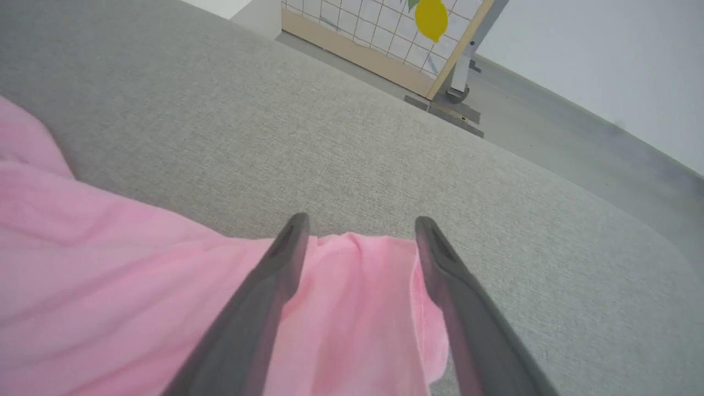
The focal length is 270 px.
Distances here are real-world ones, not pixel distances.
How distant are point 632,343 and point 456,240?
16.5cm

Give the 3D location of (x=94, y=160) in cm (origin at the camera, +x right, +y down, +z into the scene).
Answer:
(-15.7, -2.2, 16.0)

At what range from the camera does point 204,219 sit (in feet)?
0.528

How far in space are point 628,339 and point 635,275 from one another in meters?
0.063

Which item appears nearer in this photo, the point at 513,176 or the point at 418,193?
the point at 418,193

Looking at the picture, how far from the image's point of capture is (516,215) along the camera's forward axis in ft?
0.732

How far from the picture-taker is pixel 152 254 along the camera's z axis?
11.9cm

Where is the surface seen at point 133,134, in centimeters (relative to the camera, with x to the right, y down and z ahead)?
(-14.3, -4.1, 17.3)

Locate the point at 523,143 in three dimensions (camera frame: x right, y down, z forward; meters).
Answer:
(0.508, -0.157, 0.797)

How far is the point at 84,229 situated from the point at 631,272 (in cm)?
39.0

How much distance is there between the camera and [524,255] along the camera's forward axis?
0.207 m

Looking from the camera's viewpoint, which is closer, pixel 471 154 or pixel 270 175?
pixel 270 175

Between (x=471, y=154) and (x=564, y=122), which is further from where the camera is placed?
(x=564, y=122)

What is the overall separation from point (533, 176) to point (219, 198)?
268 millimetres

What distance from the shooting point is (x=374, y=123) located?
9.08 inches

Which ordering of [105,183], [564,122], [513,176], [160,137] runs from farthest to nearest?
[564,122], [513,176], [160,137], [105,183]

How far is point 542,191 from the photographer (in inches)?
9.73

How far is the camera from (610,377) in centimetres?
18.3

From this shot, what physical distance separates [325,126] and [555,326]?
223 mm

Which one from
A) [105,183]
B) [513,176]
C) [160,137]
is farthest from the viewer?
[513,176]

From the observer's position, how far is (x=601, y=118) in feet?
2.701

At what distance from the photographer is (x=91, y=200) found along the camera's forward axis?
122 millimetres

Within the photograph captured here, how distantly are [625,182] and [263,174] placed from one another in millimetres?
1123
